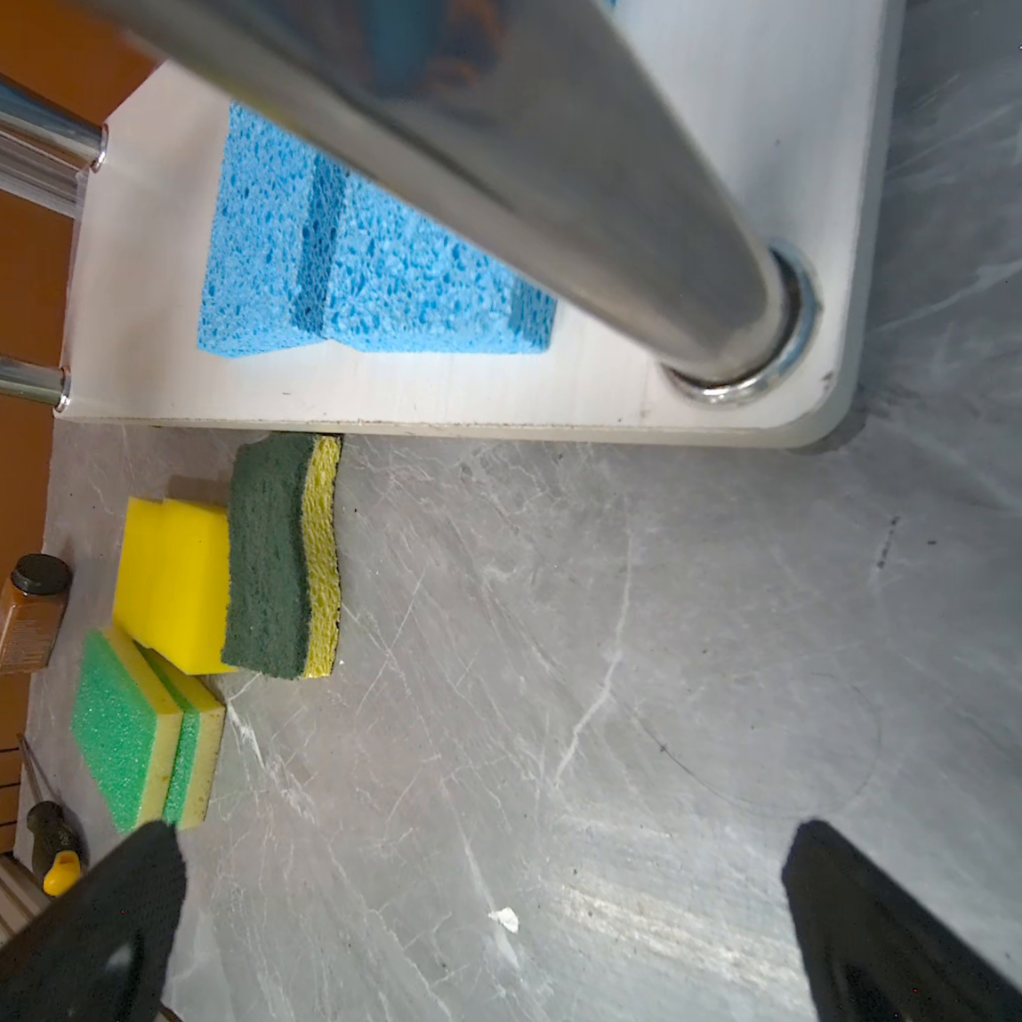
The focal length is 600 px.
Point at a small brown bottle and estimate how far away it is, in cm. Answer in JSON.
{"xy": [34, 591], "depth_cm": 54.2}
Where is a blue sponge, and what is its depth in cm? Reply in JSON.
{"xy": [312, 277], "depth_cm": 20.2}
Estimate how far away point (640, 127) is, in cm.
6.9
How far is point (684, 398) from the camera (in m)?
0.122
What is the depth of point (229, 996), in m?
0.324
